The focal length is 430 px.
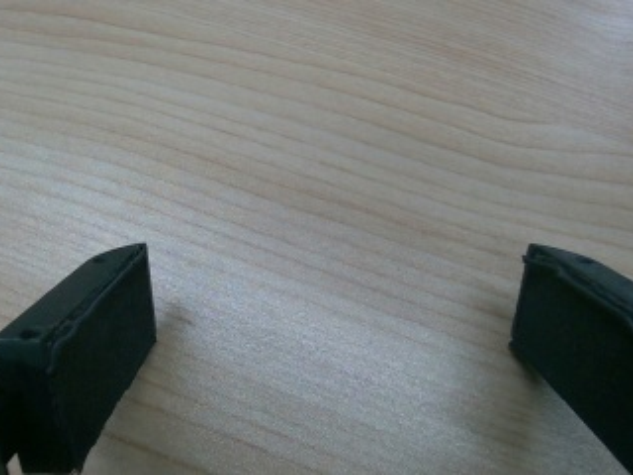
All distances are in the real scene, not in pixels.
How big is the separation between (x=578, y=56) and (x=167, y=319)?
0.16m

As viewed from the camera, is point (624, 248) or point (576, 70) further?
point (576, 70)

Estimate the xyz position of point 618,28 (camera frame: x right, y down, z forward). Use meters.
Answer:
(0.110, -0.076, 0.162)

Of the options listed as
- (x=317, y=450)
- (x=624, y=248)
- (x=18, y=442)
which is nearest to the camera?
(x=18, y=442)

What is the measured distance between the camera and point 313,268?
11.4 centimetres

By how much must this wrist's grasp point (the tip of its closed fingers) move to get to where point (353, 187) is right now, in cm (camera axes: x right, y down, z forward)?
(0.7, -2.3, 1.4)

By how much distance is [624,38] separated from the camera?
0.16 metres

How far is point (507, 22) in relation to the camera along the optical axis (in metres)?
0.16

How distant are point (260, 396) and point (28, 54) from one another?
0.14 meters

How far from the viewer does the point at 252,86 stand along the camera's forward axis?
0.14 metres

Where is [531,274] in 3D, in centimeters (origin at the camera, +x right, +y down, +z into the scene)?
(4.2, 0.7, 8.6)

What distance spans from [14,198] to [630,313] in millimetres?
146

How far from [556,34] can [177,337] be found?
6.54 inches

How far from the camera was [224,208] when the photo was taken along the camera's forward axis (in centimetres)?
12.1

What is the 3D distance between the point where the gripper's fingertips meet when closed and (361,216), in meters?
0.02

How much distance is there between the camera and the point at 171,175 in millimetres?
125

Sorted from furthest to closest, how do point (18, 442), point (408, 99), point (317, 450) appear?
point (408, 99) > point (317, 450) > point (18, 442)

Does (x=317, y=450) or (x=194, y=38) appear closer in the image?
(x=317, y=450)

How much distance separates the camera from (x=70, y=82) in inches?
5.53

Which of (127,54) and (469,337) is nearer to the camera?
(469,337)

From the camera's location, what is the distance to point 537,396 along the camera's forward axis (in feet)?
0.33

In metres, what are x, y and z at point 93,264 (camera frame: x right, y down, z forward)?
(-0.041, 0.005, 0.077)

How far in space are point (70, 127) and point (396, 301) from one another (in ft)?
0.37

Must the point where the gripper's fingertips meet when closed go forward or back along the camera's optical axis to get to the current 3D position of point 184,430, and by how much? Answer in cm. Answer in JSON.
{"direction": "back", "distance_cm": 1.8}

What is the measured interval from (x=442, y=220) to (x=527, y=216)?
0.080 ft

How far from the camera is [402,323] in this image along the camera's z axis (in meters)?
0.11

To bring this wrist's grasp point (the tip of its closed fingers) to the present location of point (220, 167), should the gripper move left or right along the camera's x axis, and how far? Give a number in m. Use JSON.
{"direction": "left", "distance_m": 0.032}
